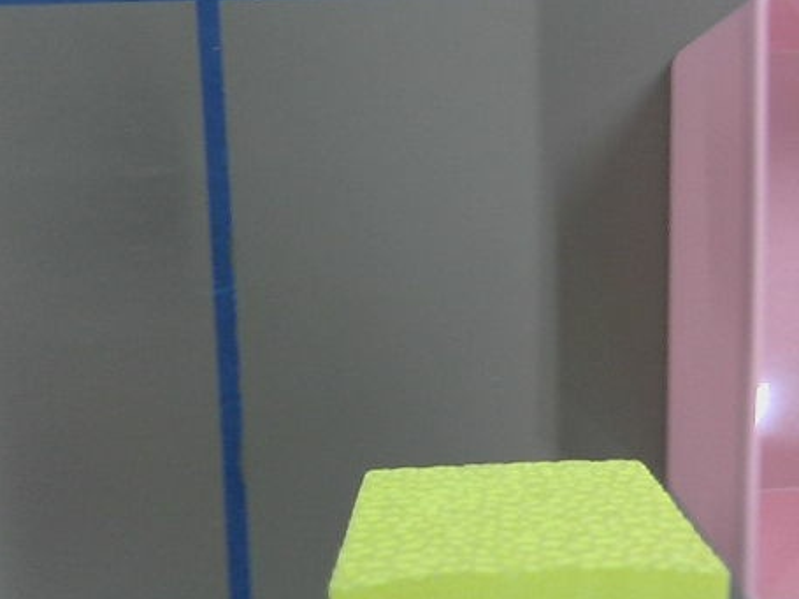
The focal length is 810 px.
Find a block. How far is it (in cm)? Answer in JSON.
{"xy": [529, 550], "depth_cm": 11.6}
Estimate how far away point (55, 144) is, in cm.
37.0
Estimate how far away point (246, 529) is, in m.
0.391
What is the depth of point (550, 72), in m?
0.403
